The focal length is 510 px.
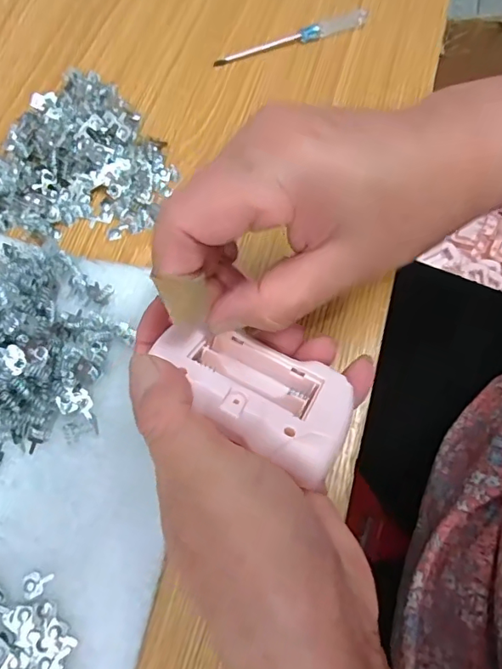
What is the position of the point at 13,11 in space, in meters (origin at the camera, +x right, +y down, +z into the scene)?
(-0.185, -0.250, 0.370)

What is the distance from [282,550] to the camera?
15.3cm

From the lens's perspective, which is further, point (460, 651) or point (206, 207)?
point (460, 651)

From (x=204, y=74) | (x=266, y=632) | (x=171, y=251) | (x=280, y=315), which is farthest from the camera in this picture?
(x=204, y=74)

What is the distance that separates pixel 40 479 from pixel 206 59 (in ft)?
1.003

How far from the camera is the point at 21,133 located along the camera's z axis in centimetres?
31.7

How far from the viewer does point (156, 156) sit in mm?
320

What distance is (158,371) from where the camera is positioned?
7.40 inches

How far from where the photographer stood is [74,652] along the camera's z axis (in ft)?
0.739

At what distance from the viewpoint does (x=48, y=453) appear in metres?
0.251

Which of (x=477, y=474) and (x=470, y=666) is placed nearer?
(x=470, y=666)

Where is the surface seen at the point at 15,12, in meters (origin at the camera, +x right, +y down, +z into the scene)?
(-0.182, -0.248, 0.368)

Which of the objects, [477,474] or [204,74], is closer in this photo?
[477,474]

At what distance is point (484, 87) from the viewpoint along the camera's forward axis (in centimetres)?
20.7

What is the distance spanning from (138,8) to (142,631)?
42.1 cm

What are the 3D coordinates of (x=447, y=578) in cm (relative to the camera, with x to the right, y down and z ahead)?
(11.2, 13.9, 30.6)

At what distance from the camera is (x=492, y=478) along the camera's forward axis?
31.4 cm

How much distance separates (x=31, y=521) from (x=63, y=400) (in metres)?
0.057

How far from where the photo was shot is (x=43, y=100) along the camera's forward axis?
1.069 ft

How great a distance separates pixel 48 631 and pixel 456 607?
0.704ft

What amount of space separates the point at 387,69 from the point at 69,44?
242mm

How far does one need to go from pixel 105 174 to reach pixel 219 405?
0.184 meters

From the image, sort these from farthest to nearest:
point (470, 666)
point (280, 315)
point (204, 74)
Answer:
point (204, 74) > point (470, 666) > point (280, 315)
